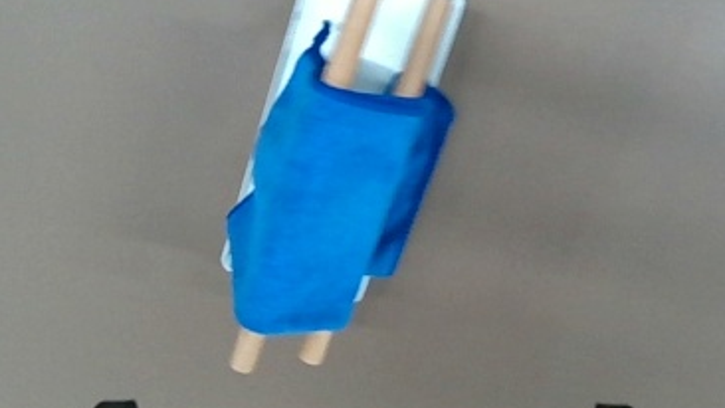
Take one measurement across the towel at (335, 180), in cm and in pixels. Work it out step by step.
Actual size ≈ 15.0 cm
Endpoints: (277, 334), (369, 93)
Size in pixels = sqrt((369 - 277)^2 + (334 - 93)^2) = 258 px
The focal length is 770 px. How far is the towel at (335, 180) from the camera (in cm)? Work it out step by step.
Depth = focal length * actual size / size in pixels = 770 * 15.0 / 258 = 44.8 cm
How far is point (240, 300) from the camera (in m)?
0.437
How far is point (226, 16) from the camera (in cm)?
52.1
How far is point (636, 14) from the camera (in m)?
0.547
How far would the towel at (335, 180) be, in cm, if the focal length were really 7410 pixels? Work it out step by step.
Depth = focal length * actual size / size in pixels = 7410 * 15.0 / 258 = 430.8 cm
